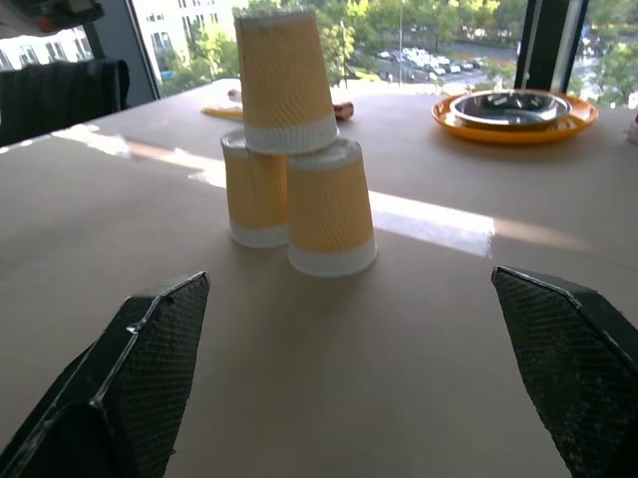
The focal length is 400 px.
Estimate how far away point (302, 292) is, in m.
0.277
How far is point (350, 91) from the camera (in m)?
0.757
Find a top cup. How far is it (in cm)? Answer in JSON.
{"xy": [289, 114], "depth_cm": 26.1}
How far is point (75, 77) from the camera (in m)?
1.048
